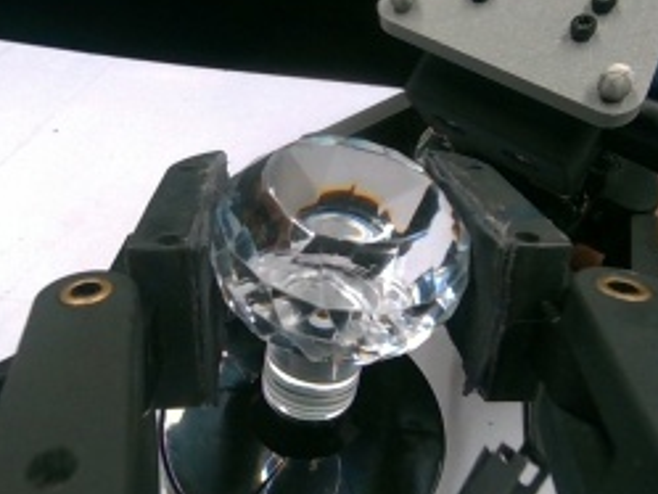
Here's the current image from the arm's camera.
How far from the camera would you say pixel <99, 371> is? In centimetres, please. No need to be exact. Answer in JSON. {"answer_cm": 6}
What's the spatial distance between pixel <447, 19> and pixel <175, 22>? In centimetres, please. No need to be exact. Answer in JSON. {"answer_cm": 88}
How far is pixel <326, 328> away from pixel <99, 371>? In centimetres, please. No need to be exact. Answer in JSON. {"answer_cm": 3}
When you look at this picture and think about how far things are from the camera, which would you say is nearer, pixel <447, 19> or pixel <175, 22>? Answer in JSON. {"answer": "pixel <447, 19>"}
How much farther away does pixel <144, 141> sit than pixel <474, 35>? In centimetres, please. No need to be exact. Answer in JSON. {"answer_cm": 28}
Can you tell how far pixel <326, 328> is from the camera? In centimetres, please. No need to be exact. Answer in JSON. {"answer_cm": 7}
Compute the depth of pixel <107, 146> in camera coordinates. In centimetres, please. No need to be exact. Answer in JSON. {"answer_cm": 39}
